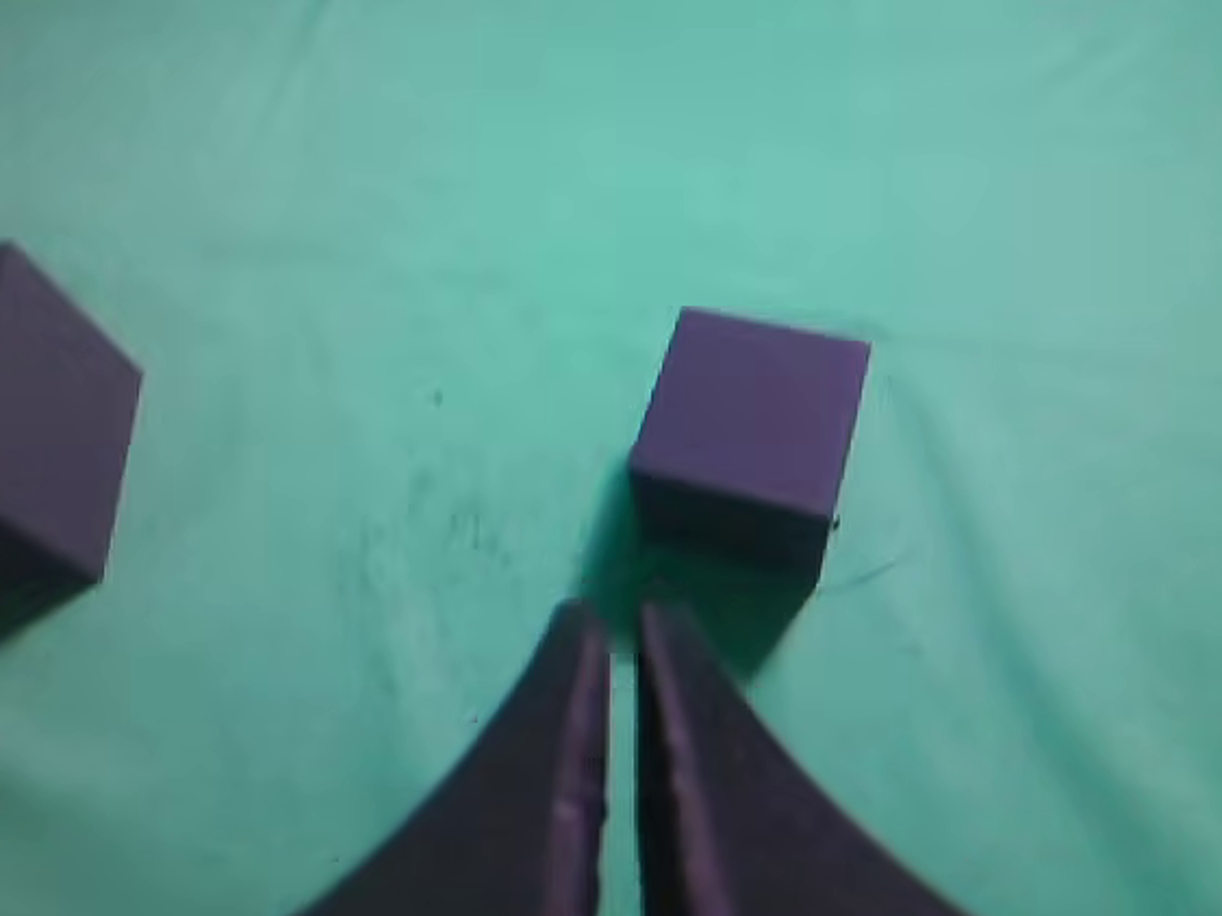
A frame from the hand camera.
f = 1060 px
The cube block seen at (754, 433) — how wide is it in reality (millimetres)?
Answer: 54 mm
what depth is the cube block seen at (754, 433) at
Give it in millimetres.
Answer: 282 mm
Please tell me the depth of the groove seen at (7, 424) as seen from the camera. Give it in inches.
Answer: 11.4 in
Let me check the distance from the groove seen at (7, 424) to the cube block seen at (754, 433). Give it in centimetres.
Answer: 20.0 cm
